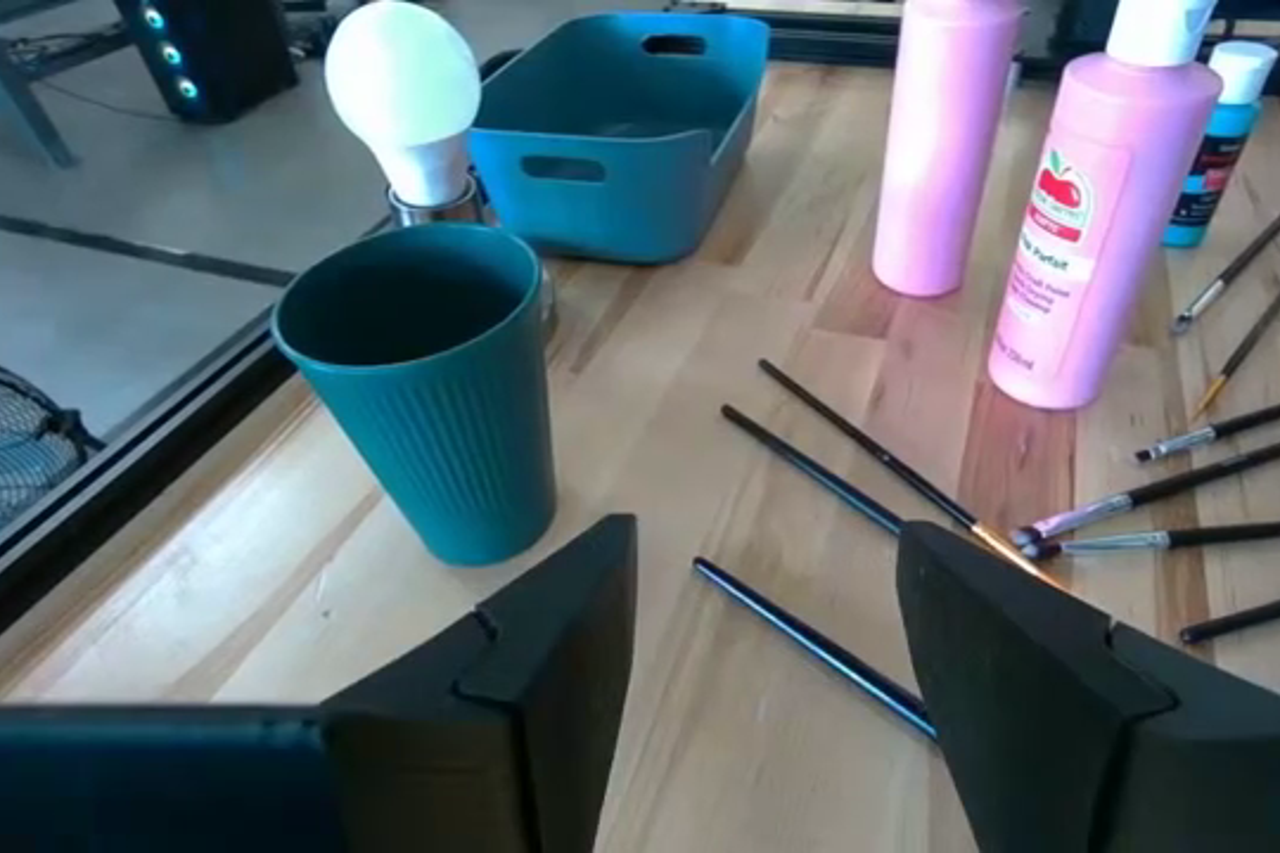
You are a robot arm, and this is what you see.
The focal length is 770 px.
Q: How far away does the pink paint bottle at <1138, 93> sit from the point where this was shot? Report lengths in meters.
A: 0.244 m.
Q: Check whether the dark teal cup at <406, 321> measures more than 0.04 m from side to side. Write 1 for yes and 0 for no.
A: 1
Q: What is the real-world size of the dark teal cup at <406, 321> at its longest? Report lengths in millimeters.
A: 111 mm.
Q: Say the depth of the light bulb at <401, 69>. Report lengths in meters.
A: 0.290 m.
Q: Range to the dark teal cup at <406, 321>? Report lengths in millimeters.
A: 276 mm.
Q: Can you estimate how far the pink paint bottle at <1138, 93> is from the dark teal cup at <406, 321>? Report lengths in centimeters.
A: 25.8 cm.
